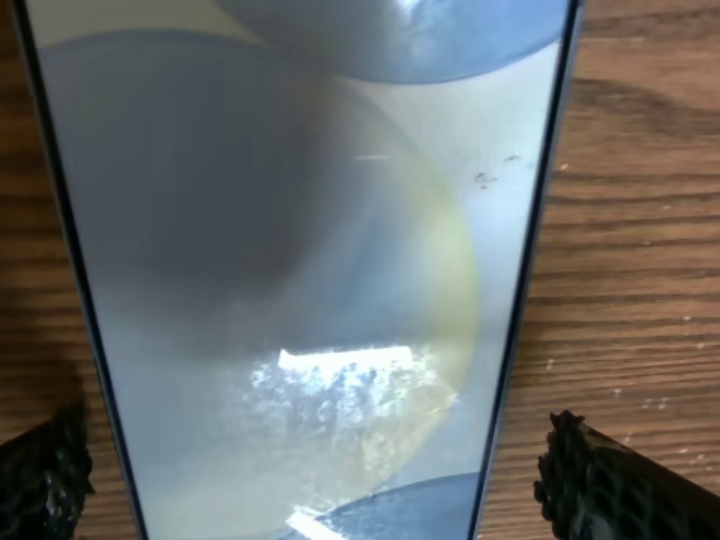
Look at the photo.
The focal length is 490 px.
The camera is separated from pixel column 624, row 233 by 9.7 cm.
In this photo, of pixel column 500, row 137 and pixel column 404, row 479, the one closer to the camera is pixel column 500, row 137.
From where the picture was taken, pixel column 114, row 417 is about 9.4 cm away.
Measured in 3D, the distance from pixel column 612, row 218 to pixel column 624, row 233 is 0.5 cm.
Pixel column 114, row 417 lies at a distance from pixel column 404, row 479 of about 6.4 cm.
